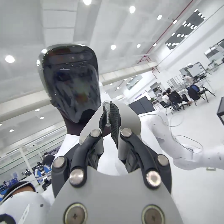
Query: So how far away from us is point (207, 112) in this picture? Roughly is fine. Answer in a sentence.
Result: It's roughly 2.6 m from the lens.
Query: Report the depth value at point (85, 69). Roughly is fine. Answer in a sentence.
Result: That's 0.3 m.
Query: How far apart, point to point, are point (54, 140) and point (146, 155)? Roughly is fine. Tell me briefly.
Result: ~6.4 m
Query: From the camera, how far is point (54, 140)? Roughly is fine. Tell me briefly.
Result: Estimated at 5.5 m.
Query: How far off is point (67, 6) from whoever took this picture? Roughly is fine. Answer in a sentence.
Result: It's 2.2 m away.
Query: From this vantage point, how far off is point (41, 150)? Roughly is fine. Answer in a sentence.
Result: Point (41, 150) sits about 5.1 m away.
